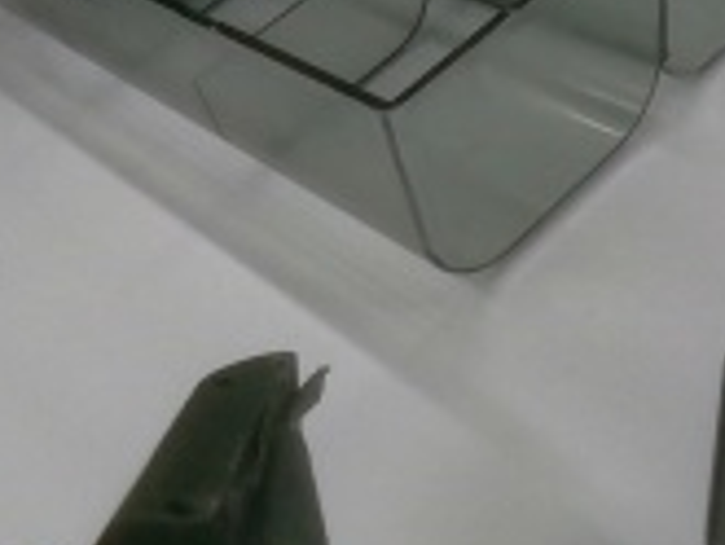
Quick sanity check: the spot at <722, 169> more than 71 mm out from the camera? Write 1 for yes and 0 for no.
1

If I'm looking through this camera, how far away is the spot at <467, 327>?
Measured from the camera, the spot at <467, 327> is 164 mm away.

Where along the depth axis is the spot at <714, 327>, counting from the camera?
As far as I can tell, the spot at <714, 327> is 151 mm from the camera.

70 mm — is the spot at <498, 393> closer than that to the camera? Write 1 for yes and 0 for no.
0

